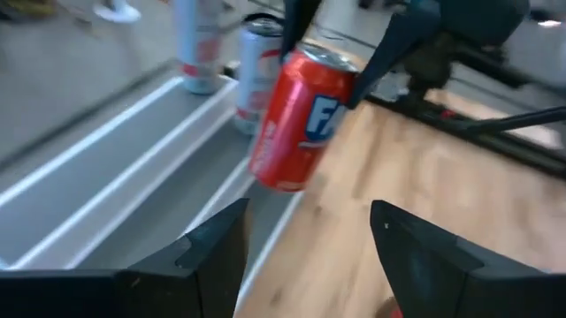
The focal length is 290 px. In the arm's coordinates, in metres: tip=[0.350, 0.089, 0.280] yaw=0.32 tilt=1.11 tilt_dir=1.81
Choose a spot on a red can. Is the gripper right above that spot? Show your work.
Red can: pixel (301, 119)
Spot straight below the gripper: below the picture
Gap right in the picture ≈ 0.008 m
Gap up in the picture ≈ 0.111 m
Picture right, in the arm's axes = (cos(yaw), sin(yaw)) = (cos(0.32), sin(0.32)) = (0.949, 0.315)
Picture up, in the arm's axes = (-sin(yaw), cos(yaw)) = (-0.315, 0.949)
Move = gap right · picture right + gap up · picture up = 0.008 · (0.949, 0.315) + 0.111 · (-0.315, 0.949) = (-0.027, 0.108) m
Goal = tip + move = (0.350, 0.089) + (-0.027, 0.108) = (0.323, 0.197) m
Distance to move = √((-0.027)² + 0.108²) = 0.111 m
Lined up (within 0.02 m)? 0.111 ≥ 0.02, so no
